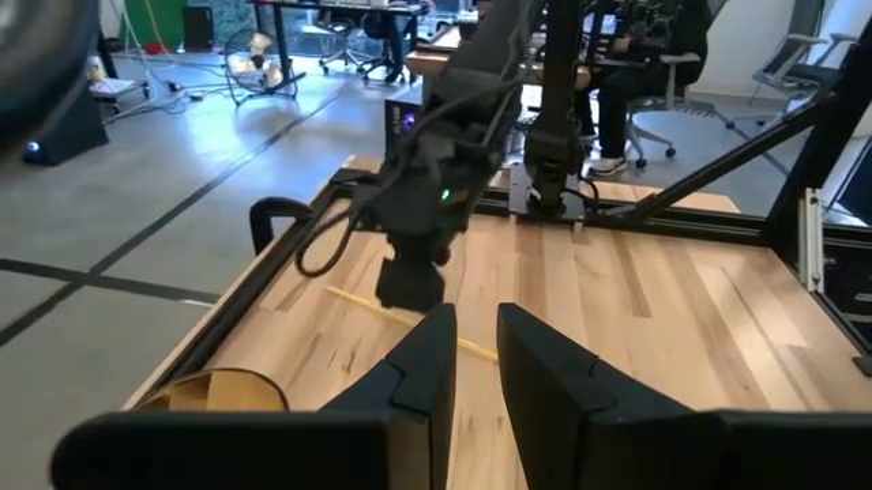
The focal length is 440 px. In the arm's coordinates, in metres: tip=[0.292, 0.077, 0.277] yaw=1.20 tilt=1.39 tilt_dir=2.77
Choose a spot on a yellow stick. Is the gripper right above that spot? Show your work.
Yellow stick: pixel (468, 346)
Spot straight below the gripper: below the image
Error right in the image ≈ 0.016 m
Error up in the image ≈ 0.286 m
Image right, in the arm's axes = (cos(yaw), sin(yaw)) = (cos(1.20), sin(1.20)) = (0.362, 0.932)
Image up, in the arm's axes = (-sin(yaw), cos(yaw)) = (-0.932, 0.362)
Move = error right · image right + error up · image up = 0.016 · (0.362, 0.932) + 0.286 · (-0.932, 0.362) = (-0.261, 0.118) m
Goal = tip + move = (0.292, 0.077) + (-0.261, 0.118) = (0.031, 0.195) m
Length of the move = √((-0.261)² + 0.118²) = 0.286 m
Lined up (within 0.02 m)? 0.286 ≥ 0.02, so no
